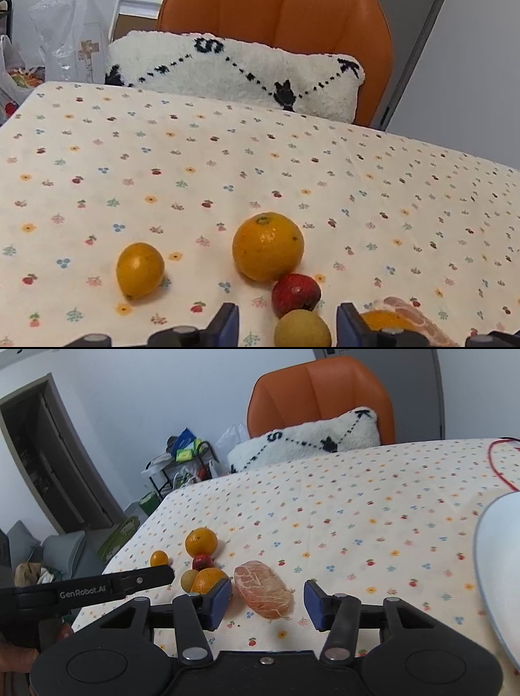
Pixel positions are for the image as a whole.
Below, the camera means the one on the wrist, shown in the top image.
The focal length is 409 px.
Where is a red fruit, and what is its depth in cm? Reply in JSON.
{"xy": [295, 294], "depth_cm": 20.2}
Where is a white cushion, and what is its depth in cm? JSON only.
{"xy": [235, 69], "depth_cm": 64.5}
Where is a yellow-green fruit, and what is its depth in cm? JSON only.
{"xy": [302, 337], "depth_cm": 18.3}
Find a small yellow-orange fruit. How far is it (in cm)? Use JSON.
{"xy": [139, 271], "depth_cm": 18.5}
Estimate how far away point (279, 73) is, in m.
0.704
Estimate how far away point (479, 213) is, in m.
0.380
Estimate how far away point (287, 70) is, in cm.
71.2
